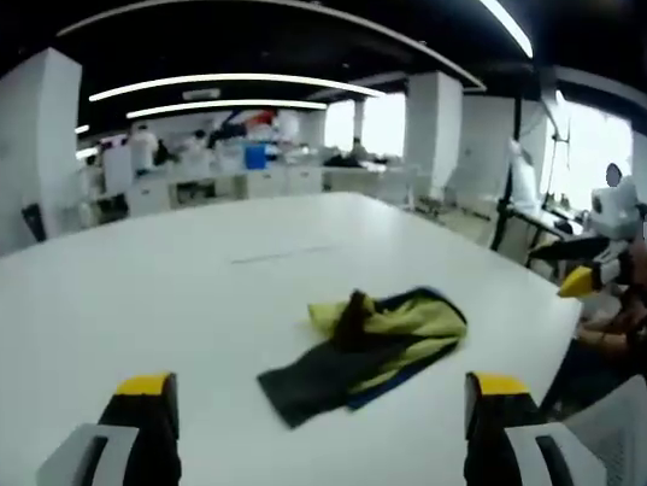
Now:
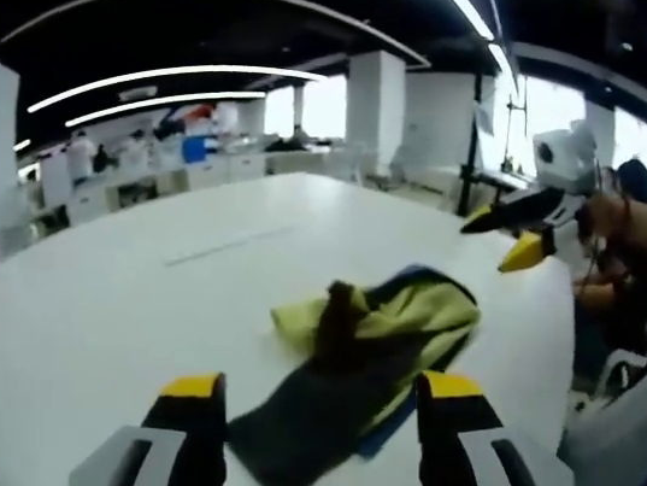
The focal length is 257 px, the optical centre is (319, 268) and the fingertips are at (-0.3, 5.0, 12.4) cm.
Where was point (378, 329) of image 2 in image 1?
[380, 327]
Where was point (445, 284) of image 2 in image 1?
[439, 301]
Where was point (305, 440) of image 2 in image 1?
[313, 390]
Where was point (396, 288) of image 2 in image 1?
[402, 301]
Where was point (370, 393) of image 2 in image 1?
[364, 368]
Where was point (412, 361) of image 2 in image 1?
[399, 353]
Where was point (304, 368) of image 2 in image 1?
[324, 345]
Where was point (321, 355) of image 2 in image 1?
[337, 338]
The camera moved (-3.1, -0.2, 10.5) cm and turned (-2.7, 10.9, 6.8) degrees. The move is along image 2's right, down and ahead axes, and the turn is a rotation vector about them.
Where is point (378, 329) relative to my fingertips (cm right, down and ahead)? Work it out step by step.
In image 1: (380, 327)
Lens distortion: small
Without the rotation = (380, 327) rotated by (2.7, -10.9, -6.8) degrees = (335, 308)
Shift in x = 335 - 378 = -43 px
Pixels from centre = 335 - 319 = 16 px
Depth = (focal length * move right - pixels from centre * move ahead) / shift = (257 * (-3.1) - 16 * 10.5) / (-43) = (-796.7 - 168) / (-43) = -964.7 / (-43) = 22.4 cm
Right of the camera ≈ 5.4 cm
Down from the camera ≈ 5.5 cm
Offset = (right, down, depth) - fingertips = (5.4, 5.5, 22.4) - (-0.3, 5.0, 12.4) = (5.7, 0.5, 10.0) cm
Is that point where the fingertips would close? no
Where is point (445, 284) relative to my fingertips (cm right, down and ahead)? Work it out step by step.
In image 1: (439, 301)
Lens distortion: small
Without the rotation = (439, 301) rotated by (2.7, -10.9, -6.8) degrees = (386, 276)
Shift in x = 386 - 445 = -59 px
Pixels from centre = 386 - 319 = 67 px
Depth = (focal length * move right - pixels from centre * move ahead) / shift = (257 * (-3.1) - 67 * 10.5) / (-59) = (-796.7 - 703.5) / (-59) = -1500.2 / (-59) = 25.4 cm
Right of the camera ≈ 13.6 cm
Down from the camera ≈ 1.6 cm
Offset = (right, down, depth) - fingertips = (13.6, 1.6, 25.4) - (-0.3, 5.0, 12.4) = (13.9, -3.4, 13.0) cm
Is that point where the fingertips would close? no
